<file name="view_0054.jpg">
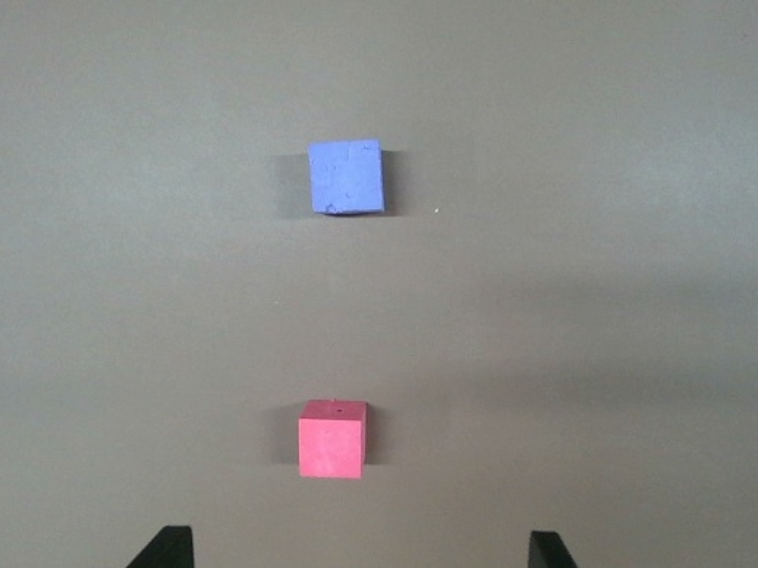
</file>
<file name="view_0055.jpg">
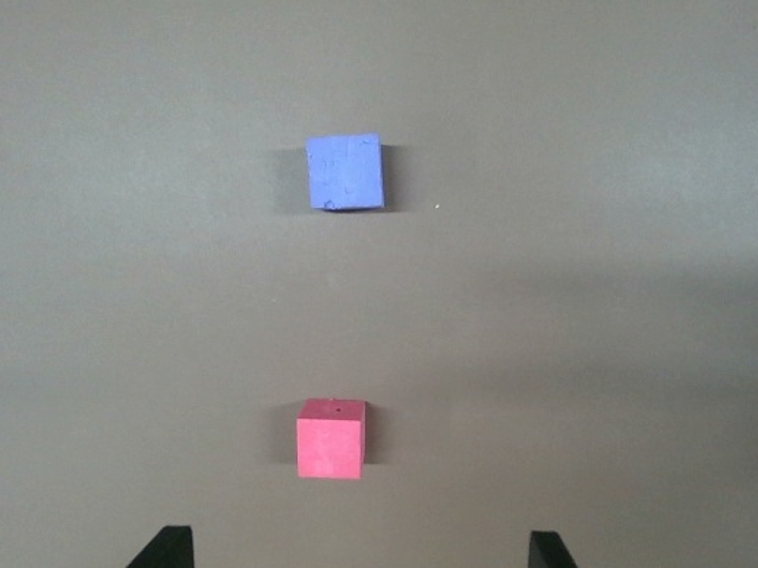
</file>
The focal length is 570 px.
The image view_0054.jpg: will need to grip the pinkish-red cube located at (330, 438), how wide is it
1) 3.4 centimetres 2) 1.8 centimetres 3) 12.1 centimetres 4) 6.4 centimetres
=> 4
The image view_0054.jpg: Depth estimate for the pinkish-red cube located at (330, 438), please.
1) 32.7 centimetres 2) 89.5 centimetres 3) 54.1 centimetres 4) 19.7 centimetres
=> 3
